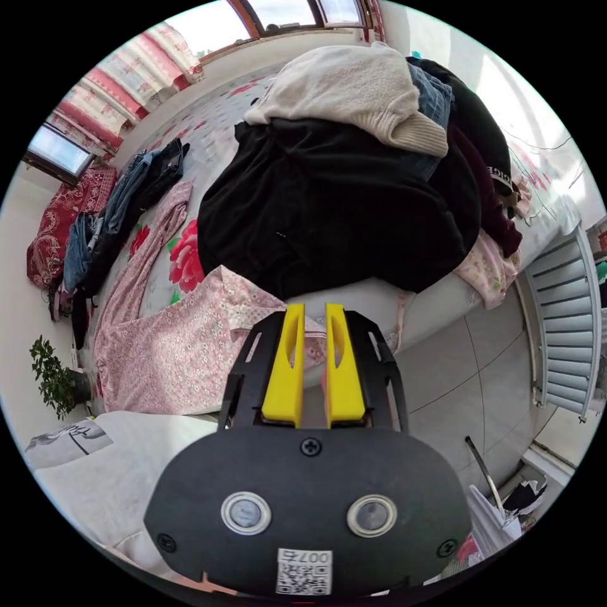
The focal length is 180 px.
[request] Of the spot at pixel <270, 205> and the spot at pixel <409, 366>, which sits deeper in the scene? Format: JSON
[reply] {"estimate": "spot at pixel <409, 366>"}
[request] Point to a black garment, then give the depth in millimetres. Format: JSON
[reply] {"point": [328, 215], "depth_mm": 237}
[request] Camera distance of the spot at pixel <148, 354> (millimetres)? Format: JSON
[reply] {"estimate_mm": 354}
